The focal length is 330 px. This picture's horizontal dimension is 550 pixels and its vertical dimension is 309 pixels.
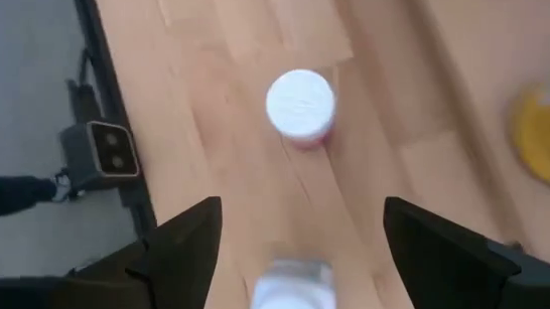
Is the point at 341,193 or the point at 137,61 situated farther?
the point at 137,61

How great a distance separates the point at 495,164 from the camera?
195mm

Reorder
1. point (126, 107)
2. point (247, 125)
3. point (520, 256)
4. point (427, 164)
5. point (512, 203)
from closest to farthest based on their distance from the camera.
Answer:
point (520, 256) < point (512, 203) < point (427, 164) < point (247, 125) < point (126, 107)

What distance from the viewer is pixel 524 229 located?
189 millimetres

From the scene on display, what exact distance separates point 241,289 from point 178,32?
21.5 centimetres

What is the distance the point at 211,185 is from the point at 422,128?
0.165 metres

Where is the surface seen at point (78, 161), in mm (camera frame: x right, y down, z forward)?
(-134, 5, 222)

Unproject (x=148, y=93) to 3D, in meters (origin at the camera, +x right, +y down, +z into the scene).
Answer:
(-0.107, -0.052, 0.277)

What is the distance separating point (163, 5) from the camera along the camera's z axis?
0.923ft

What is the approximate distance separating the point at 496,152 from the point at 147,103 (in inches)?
10.07

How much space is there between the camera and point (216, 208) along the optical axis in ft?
0.318

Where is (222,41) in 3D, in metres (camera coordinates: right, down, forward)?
(-0.043, -0.092, 0.269)

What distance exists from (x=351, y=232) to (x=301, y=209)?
39mm

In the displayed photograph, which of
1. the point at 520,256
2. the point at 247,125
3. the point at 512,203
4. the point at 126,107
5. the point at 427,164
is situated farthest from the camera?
the point at 126,107

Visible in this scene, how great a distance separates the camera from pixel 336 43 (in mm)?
252

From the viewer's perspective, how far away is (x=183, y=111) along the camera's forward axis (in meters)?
0.270

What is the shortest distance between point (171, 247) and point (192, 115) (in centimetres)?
21.0

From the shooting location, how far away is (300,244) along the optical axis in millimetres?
245

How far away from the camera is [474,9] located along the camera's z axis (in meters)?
0.198

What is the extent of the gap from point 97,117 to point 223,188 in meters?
0.109

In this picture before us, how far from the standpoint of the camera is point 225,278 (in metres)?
0.253

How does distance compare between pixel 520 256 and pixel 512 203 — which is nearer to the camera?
pixel 520 256
